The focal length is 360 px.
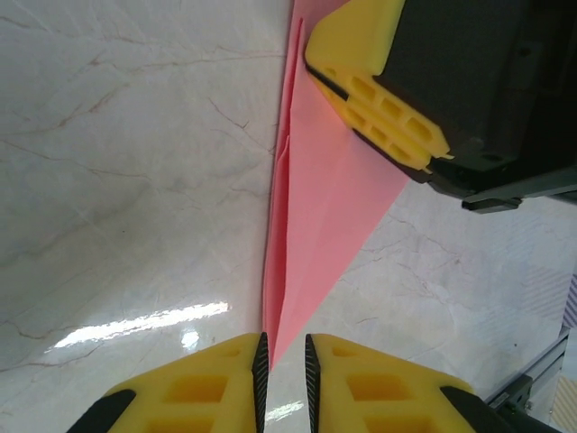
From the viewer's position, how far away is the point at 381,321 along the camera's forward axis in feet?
0.687

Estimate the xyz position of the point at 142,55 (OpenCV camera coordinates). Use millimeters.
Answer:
(-41, -47, 102)

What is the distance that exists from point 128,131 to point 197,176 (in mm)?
26

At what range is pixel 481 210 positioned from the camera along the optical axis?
6.50 inches

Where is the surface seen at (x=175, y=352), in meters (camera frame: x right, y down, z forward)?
(-0.038, 0.048, 0.126)

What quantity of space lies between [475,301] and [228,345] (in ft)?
0.925

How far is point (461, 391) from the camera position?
0.061m

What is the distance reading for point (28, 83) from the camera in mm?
87

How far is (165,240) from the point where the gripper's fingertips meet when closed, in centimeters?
5.4

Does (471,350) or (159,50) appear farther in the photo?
(471,350)

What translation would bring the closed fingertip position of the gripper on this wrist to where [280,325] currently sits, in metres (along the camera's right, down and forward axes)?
(-0.002, 0.012, 0.063)

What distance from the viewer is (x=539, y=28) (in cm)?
10.2

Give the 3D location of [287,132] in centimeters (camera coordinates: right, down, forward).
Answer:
(0.1, -3.4, 14.0)

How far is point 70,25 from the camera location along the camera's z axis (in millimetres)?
90

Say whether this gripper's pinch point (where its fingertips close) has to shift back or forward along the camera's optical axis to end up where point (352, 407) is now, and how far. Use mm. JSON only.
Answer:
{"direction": "back", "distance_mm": 36}

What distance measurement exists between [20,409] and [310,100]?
139 millimetres

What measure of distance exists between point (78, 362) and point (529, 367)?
546 mm

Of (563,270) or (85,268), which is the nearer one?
(85,268)

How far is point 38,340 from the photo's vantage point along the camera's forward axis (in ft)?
0.320

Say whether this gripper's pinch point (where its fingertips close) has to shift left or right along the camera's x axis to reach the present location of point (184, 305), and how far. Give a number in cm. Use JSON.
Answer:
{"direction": "left", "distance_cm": 3.6}

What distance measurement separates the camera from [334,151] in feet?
0.518

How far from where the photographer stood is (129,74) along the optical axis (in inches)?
3.96

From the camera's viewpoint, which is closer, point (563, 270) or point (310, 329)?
point (310, 329)

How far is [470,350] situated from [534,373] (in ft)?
0.851

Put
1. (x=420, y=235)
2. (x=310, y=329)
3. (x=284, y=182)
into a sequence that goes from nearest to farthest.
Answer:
(x=284, y=182) → (x=310, y=329) → (x=420, y=235)

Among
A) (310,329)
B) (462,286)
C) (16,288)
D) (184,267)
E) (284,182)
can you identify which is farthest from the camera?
(462,286)

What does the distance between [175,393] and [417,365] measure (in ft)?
0.157
